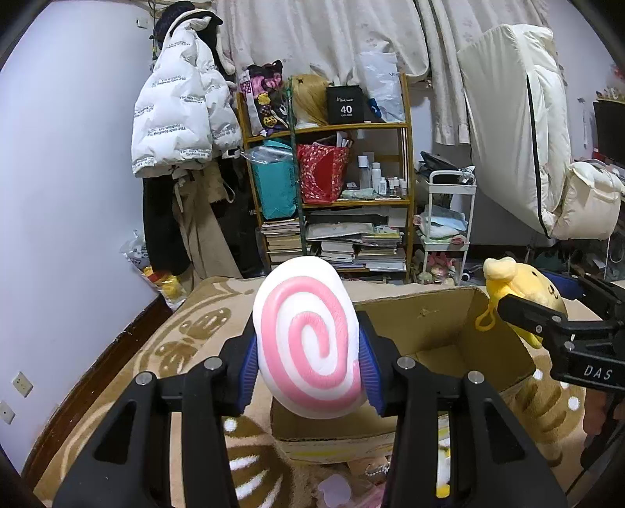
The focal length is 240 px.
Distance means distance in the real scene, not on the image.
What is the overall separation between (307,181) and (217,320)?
708 millimetres

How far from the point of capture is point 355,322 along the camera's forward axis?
105 mm

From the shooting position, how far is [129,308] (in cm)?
92.0

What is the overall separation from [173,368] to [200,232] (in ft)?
2.600

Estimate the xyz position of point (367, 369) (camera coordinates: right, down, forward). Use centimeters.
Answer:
(2.3, 4.4, 8.4)

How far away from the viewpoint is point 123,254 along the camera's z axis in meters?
0.880

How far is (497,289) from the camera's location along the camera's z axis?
0.133 meters

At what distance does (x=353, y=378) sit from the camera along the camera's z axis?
0.098 m

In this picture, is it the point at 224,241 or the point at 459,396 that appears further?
the point at 224,241

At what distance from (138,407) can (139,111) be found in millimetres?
938

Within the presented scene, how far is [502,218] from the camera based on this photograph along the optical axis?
3.506ft

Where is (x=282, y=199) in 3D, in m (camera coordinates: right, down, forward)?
(-0.111, -0.230, 0.976)

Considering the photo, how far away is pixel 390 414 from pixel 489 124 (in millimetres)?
1013

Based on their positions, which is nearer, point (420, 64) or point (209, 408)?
point (209, 408)

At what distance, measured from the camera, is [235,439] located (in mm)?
212

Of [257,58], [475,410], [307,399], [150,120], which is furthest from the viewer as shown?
[257,58]

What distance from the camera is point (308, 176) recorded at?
0.956 meters

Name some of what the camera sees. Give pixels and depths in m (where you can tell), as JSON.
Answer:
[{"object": "beige patterned blanket", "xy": [188, 336], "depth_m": 0.395}, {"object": "yellow plush", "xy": [520, 293]}, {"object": "open cardboard box", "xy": [441, 328], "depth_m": 0.276}, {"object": "pink swirl", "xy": [309, 340], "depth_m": 0.100}, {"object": "white cart", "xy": [445, 231], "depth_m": 0.812}, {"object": "cluttered wooden shelf", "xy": [344, 188], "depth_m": 1.068}]
